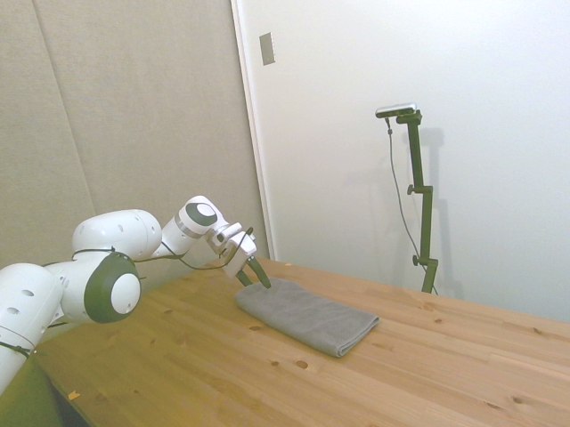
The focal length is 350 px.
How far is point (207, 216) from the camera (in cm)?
96.5
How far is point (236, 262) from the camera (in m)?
1.026
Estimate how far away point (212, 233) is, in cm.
103.4
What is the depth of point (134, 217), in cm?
73.6
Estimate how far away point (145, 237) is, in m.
0.744
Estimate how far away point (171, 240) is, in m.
0.964
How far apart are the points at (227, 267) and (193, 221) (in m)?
0.215
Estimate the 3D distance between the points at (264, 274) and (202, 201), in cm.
28.3
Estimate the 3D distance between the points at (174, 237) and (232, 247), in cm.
16.3
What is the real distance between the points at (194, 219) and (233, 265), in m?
0.196
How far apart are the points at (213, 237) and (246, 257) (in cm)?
12.0
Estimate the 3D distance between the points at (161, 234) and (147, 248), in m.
0.217
